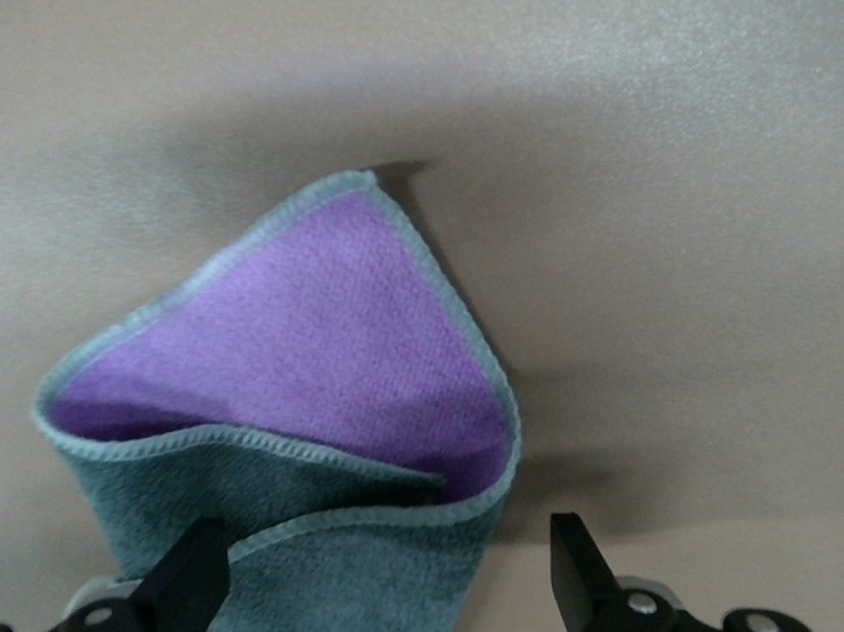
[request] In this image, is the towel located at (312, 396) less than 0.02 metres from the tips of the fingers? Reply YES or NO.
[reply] NO.
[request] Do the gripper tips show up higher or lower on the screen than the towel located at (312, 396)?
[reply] Lower.
